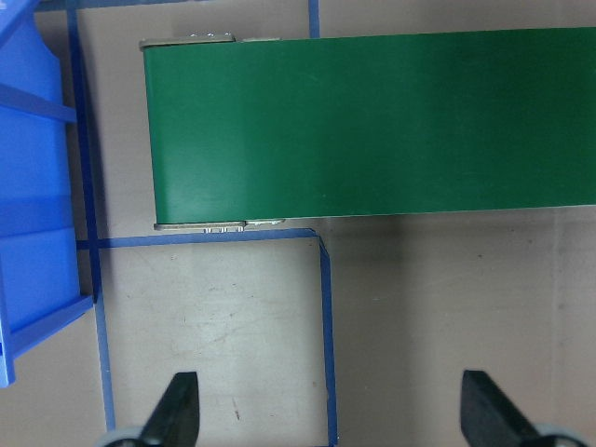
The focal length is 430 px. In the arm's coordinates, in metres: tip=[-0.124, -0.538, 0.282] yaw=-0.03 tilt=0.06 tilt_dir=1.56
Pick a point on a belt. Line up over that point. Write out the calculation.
Belt: pixel (372, 122)
Spot straight below the gripper: (315, 266)
Gap right in the picture: about 0.050 m
Gap up in the picture: about 0.134 m
Picture right, in the arm's axes = (cos(yaw), sin(yaw)) = (cos(-0.03), sin(-0.03)) = (1.000, -0.030)
Picture up, in the arm's axes = (-sin(yaw), cos(yaw)) = (0.030, 1.000)
Move = gap right * picture right + gap up * picture up = 0.050 * (1.000, -0.030) + 0.134 * (0.030, 1.000) = (0.054, 0.133) m
Goal = tip + move = (-0.124, -0.538) + (0.054, 0.133) = (-0.070, -0.405) m
Distance to move = sqrt(0.054^2 + 0.133^2) = 0.144 m
Lined up before the move (within 0.02 m)? 0.144 >= 0.02, so no
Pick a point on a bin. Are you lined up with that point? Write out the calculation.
Bin: pixel (33, 186)
Spot straight below the gripper: (315, 266)
Gap right in the picture: about -0.247 m
Gap up in the picture: about 0.086 m
Picture right, in the arm's axes = (cos(yaw), sin(yaw)) = (cos(-0.03), sin(-0.03)) = (1.000, -0.030)
Picture up, in the arm's axes = (-sin(yaw), cos(yaw)) = (0.030, 1.000)
Move = gap right * picture right + gap up * picture up = -0.247 * (1.000, -0.030) + 0.086 * (0.030, 1.000) = (-0.244, 0.093) m
Goal = tip + move = (-0.124, -0.538) + (-0.244, 0.093) = (-0.368, -0.445) m
Distance to move = sqrt((-0.244)^2 + 0.093^2) = 0.261 m
Lined up (within 0.02 m)? 0.261 >= 0.02, so no
